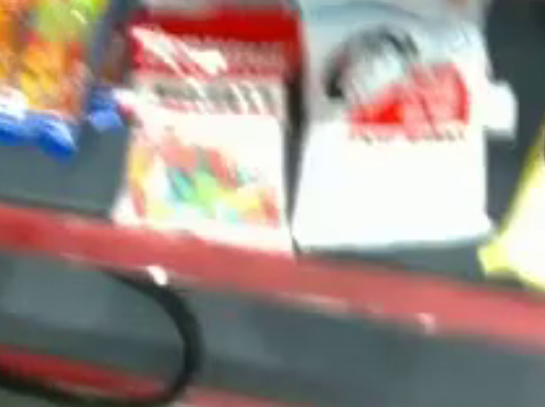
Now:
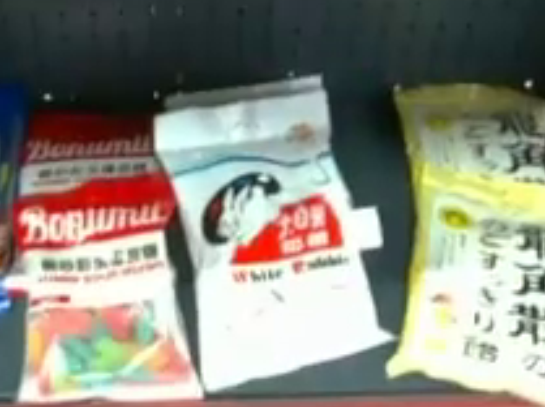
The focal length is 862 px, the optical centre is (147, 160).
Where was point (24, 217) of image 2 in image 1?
[139, 34]
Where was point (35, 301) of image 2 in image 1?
[140, 123]
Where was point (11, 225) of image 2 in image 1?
[128, 38]
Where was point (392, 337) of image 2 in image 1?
[493, 229]
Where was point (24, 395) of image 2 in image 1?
[119, 212]
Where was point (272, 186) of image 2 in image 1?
[406, 45]
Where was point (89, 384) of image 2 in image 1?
[183, 215]
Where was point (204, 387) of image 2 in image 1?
[294, 241]
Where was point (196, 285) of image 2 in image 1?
[307, 138]
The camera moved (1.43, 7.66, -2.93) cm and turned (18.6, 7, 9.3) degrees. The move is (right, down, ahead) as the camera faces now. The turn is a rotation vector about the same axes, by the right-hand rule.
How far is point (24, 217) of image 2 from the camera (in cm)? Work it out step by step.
Same point in image 1: (139, 34)
Lens distortion: small
Corrected for the turn = (139, 34) rotated by (-18.6, -7, -9.3) degrees = (35, 327)
Disparity in y = 327 - 217 = 110 px
Pixels from centre = 327 - 160 = 167 px
Depth = (focal length * move down - pixels from centre * move ahead) / disparity = (862 * 7.66 - 167 * (-2.93)) / 110 = (6602.92 - (-489.31)) / 110 = 7092.23 / 110 = 64.5 cm
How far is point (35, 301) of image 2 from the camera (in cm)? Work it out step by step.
Same point in image 1: (140, 123)
Lens distortion: small
Corrected for the turn = (140, 123) rotated by (-18.6, -7, -9.3) degrees = (49, 420)
Disparity in y = 420 - 301 = 119 px
Pixels from centre = 420 - 160 = 260 px
Depth = (focal length * move down - pixels from centre * move ahead) / disparity = (862 * 7.66 - 260 * (-2.93)) / 119 = (6602.92 - (-761.8)) / 119 = 7364.72 / 119 = 61.9 cm
